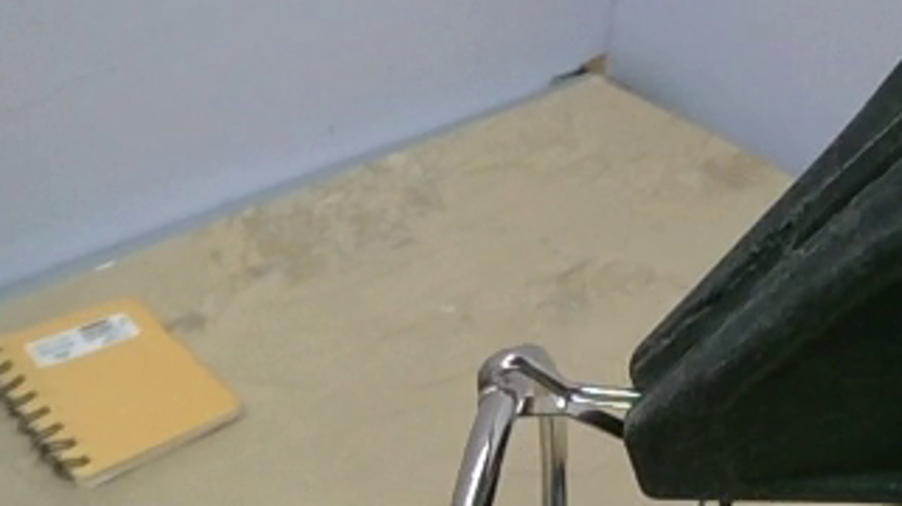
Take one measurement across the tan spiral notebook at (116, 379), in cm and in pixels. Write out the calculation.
True size ≈ 8.3 cm
Edges: (21, 423), (187, 347)
Apparent size = √((187 − 21)² + (423 − 347)²) = 183 px
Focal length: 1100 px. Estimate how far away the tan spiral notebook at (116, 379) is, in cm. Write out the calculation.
Depth = focal length × true size / apparent size = 1100 × 8.3 / 183 = 49.9 cm
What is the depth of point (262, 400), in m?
0.521
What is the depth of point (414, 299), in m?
0.591
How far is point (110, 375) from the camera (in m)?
0.507
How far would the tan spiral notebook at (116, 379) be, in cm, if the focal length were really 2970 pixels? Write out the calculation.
Depth = focal length × true size / apparent size = 2970 × 8.3 / 183 = 134.7 cm
